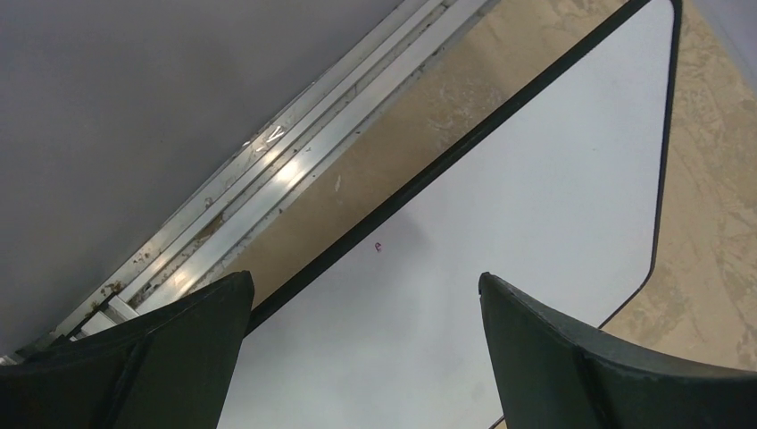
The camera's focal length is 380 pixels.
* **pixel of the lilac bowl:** not in the image
* **claw tip to the metal rail at (268, 170) distance (millimeters):** 228
